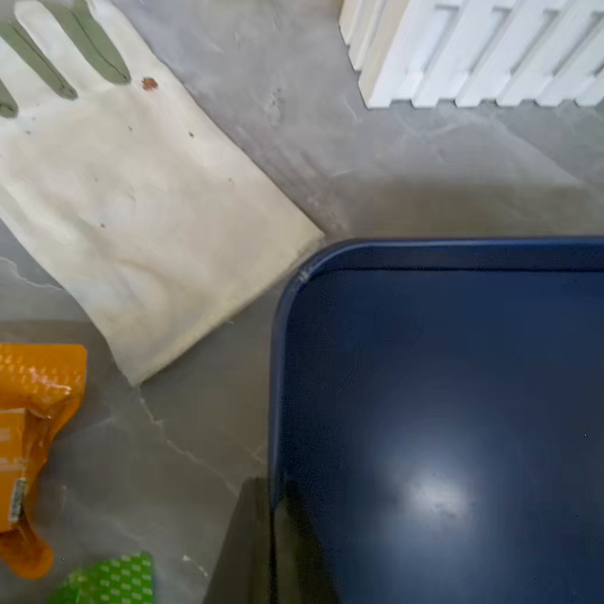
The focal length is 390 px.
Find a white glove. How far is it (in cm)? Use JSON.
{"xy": [141, 208], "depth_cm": 21.7}
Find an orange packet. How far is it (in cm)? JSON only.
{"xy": [0, 394], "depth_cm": 16.9}
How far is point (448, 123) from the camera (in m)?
0.289
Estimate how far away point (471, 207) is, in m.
0.258
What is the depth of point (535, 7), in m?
0.239
